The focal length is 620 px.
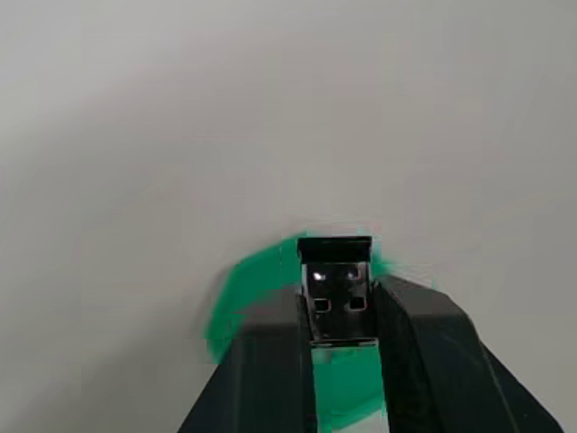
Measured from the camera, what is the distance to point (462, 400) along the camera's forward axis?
6.5 cm

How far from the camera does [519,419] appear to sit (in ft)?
0.21

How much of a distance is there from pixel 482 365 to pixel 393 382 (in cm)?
1.8

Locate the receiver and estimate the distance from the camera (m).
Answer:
(335, 291), 0.101 m

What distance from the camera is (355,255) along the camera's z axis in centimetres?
10.7

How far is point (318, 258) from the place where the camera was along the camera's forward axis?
107 millimetres

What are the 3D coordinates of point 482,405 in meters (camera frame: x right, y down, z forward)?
(0.021, 0.020, 0.065)

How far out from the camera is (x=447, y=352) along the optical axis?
0.233 ft

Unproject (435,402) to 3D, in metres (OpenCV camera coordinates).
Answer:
(0.016, 0.020, 0.065)

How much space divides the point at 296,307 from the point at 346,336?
0.046ft

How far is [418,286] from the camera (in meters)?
0.10

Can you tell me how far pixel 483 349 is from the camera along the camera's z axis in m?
0.07

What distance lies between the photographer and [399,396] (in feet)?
0.26
